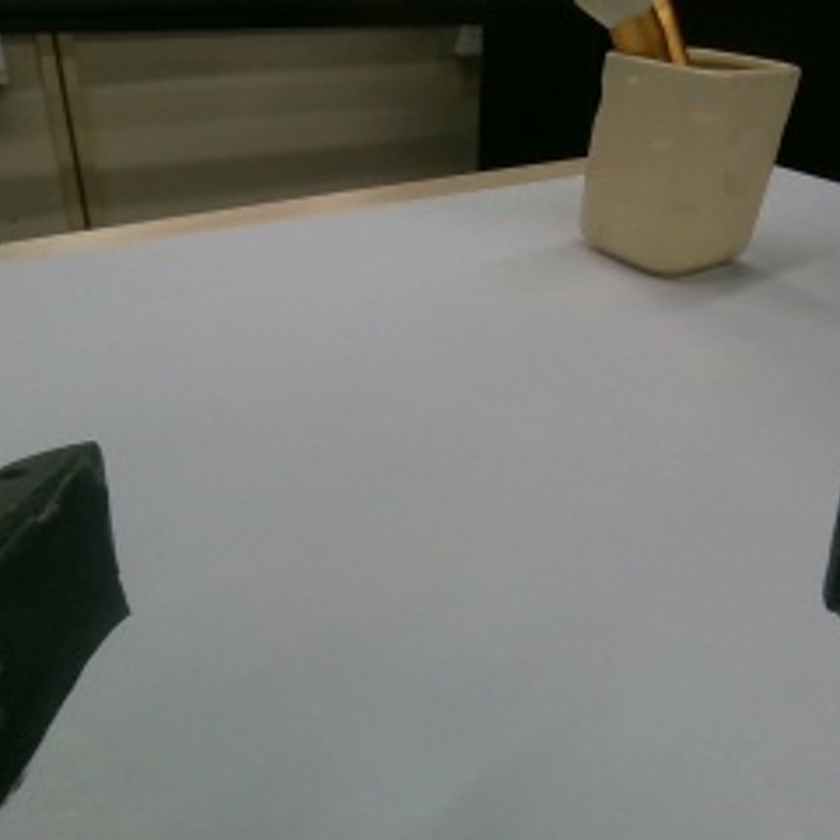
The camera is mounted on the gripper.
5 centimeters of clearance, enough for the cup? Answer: No
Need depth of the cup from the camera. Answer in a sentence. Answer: I'd say 38.0 centimeters.
